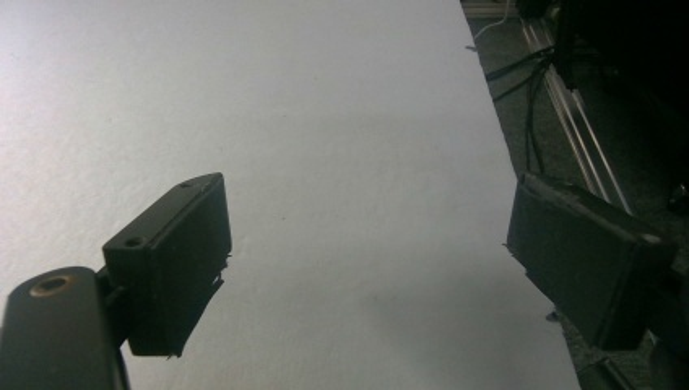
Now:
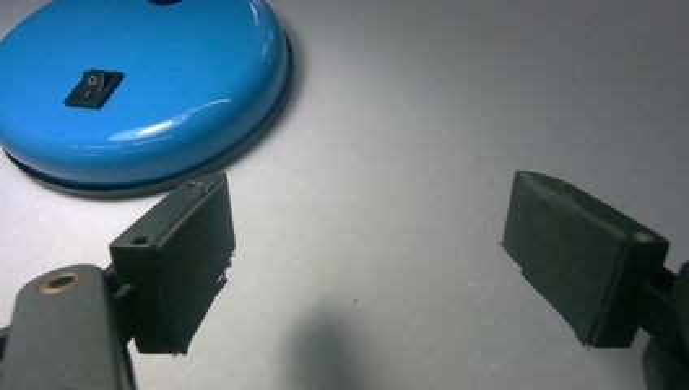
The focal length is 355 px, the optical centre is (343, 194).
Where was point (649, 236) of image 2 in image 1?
on the gripper
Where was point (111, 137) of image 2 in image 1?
out of view
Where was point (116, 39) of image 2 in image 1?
out of view
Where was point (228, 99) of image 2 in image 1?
out of view
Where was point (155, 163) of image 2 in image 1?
out of view
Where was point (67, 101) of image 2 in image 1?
out of view
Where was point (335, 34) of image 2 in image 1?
out of view
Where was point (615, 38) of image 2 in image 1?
out of view
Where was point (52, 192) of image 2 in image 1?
out of view
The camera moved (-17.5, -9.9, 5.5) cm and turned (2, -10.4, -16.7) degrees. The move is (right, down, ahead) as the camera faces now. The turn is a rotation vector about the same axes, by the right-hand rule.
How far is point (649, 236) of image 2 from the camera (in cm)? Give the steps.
In image 1: it moves with the camera, so can't triangulate
Estimated depth ≈ 6.1 cm
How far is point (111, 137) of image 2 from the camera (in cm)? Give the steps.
In image 1: out of view, so can't triangulate
Estimated depth ≈ 13.5 cm
